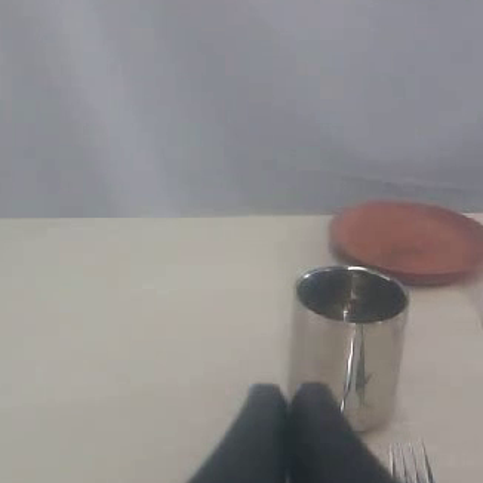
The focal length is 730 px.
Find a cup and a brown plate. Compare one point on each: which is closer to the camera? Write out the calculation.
Cup: at (351, 341), depth ≈ 39.8 cm
Brown plate: at (411, 240), depth ≈ 69.5 cm
Compare the depths: 39.8 < 69.5
Closer to the camera: cup
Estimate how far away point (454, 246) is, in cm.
68.0
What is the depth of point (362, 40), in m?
1.041
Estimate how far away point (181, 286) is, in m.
0.594
